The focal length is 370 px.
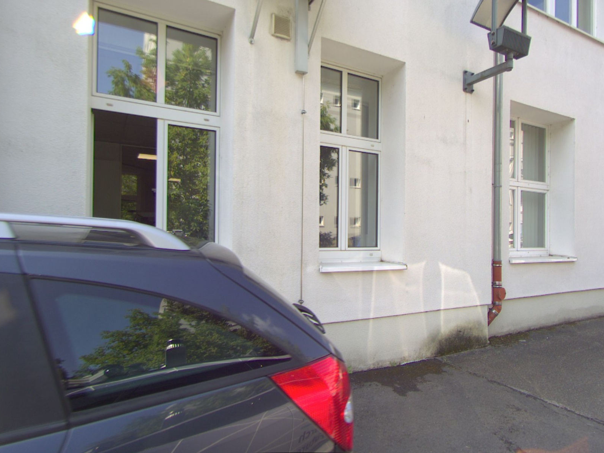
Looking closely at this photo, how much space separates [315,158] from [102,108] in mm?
1920

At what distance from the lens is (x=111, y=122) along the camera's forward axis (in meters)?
2.83

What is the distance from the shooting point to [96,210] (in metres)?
2.80

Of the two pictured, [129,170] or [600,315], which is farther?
[600,315]

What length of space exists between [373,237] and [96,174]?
8.98 feet

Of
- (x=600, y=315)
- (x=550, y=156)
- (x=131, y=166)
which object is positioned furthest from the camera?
(x=550, y=156)

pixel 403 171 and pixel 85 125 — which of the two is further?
pixel 403 171

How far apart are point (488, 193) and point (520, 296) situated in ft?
5.42

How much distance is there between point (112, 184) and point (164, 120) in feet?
2.20

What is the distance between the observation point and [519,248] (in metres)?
5.52

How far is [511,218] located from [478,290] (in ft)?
3.89

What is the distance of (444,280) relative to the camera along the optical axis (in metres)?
4.67

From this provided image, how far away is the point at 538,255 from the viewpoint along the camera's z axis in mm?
6497

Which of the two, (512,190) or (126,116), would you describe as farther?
(512,190)

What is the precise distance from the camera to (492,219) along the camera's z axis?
203 inches

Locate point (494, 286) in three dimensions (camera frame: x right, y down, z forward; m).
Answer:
(2.70, 0.80, 5.19)

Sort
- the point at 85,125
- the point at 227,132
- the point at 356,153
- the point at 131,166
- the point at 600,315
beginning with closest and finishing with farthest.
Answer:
1. the point at 85,125
2. the point at 131,166
3. the point at 227,132
4. the point at 356,153
5. the point at 600,315

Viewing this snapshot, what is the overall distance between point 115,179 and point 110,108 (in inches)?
20.6

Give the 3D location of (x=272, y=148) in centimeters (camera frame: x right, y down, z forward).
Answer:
(-35, -91, 450)

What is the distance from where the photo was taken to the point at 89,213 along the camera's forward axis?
278 cm

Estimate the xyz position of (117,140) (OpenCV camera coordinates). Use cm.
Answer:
(-141, -63, 284)

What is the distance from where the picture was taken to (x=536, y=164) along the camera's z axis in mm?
7090

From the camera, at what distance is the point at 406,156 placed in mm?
4960
